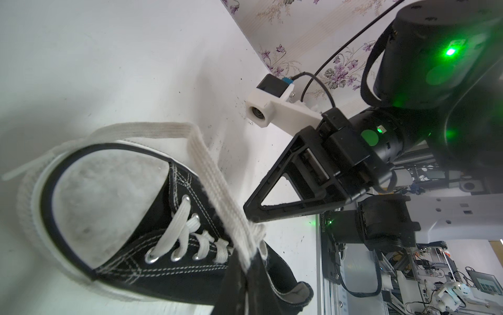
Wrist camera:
Along the tool axis, the shoe seen at 118,213 sits beyond the tool tip by 10 mm.
Relative to the gripper, the shoe seen at 118,213 is on the left.
From the wrist cam's viewpoint, getting the tool on the shoe seen at 118,213 means going up.
